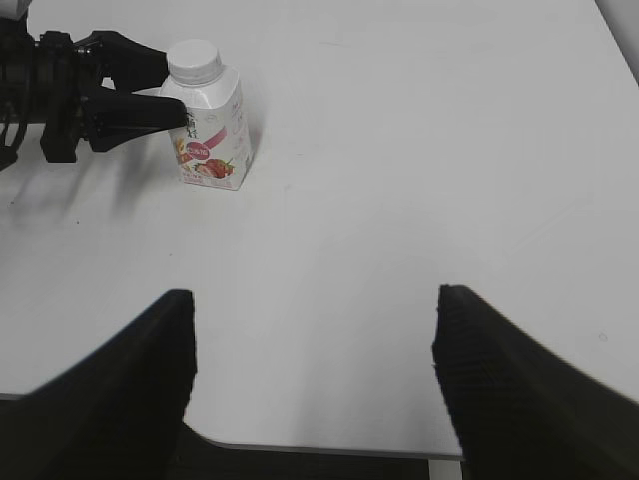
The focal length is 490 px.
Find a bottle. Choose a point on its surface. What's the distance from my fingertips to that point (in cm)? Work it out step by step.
Where the fingertips would meet: pixel (316, 324), depth: about 12.1 cm
Bottle: pixel (212, 128), depth: about 38.3 cm
Ahead = object depth - fingertip depth = 38.3 - 12.1 = 26.2 cm
Right of the fingertips: about -8.4 cm
Down from the fingertips: about -9.8 cm
Total distance = sqrt(ahead^2 + right^2 + down^2) = sqrt(26.2^2 + (-8.4)^2 + (-9.8)^2) = 29.2 cm
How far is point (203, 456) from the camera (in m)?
0.328
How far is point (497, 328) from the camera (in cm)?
9.5
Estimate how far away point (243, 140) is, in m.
0.425
